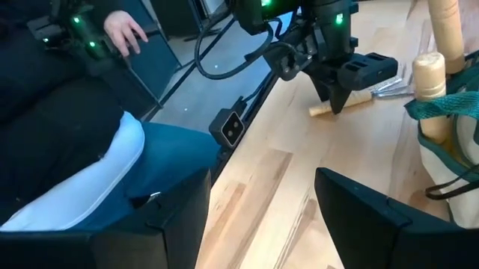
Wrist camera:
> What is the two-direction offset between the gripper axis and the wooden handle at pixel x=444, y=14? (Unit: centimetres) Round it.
To center the wooden handle at pixel x=444, y=14 on the tool axis, the gripper moves 14 centimetres right and 8 centimetres up.
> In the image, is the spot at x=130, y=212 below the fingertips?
Yes.
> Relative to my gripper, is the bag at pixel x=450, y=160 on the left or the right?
To grasp the bag at pixel x=450, y=160, the jaws have to slide right.
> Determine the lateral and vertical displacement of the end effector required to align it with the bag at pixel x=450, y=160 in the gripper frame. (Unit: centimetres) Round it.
The in-plane displacement from the gripper axis to the bag at pixel x=450, y=160 amounts to 15 centimetres right and 3 centimetres down.
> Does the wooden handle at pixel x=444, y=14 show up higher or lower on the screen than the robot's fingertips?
The wooden handle at pixel x=444, y=14 is higher in the frame.
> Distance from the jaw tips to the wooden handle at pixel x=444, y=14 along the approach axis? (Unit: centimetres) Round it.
Along the gripper's pointing direction, the wooden handle at pixel x=444, y=14 lies ahead of the fingertips by 11 centimetres.
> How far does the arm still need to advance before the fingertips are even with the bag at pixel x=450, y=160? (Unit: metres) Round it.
The along-axis distance from the fingertips to the bag at pixel x=450, y=160 works out to 0.07 metres.
